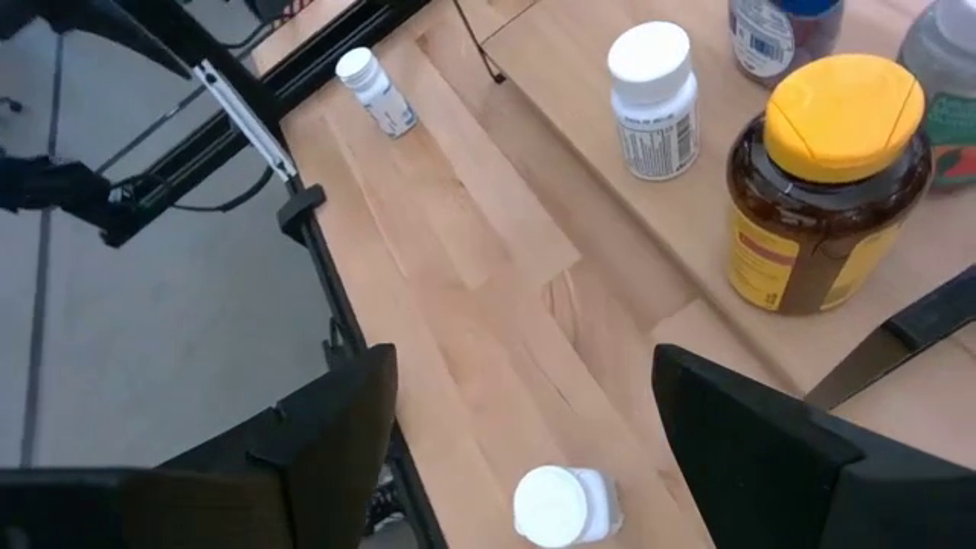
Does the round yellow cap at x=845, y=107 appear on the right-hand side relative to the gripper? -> Yes
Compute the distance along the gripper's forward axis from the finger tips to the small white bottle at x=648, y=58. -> ~20.2 cm
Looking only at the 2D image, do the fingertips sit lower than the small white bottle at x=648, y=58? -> Yes
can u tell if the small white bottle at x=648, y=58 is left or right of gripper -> Right
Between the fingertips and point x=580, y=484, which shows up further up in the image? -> The fingertips
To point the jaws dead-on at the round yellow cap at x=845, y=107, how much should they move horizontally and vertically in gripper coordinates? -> Right 11.8 cm, then up 5.2 cm
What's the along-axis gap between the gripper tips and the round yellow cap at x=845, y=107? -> ~9.0 cm
